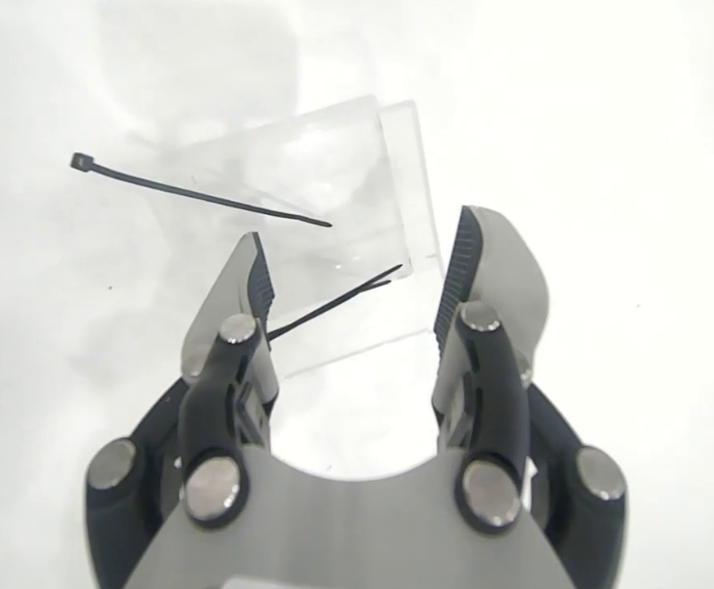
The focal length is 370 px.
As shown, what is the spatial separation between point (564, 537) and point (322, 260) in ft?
0.44

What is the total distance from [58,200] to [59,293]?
43mm

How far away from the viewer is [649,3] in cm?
14.8

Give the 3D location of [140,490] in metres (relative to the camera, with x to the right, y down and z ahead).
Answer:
(-0.039, 0.034, 0.073)

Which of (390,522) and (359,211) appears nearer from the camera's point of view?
(390,522)

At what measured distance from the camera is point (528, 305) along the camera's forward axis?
0.09 metres

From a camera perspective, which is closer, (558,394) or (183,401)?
(183,401)

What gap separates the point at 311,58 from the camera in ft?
0.44

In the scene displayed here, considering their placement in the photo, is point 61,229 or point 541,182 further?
point 541,182

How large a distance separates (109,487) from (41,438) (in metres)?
0.17

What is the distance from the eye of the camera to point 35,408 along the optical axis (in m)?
0.19

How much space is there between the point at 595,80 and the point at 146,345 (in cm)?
25.3

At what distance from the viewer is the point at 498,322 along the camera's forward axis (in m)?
0.08

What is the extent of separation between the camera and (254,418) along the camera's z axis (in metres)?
0.08

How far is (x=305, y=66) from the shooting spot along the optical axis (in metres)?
0.13

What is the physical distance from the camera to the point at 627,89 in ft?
0.55

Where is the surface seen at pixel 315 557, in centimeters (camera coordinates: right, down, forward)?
(-0.6, 3.6, 5.9)
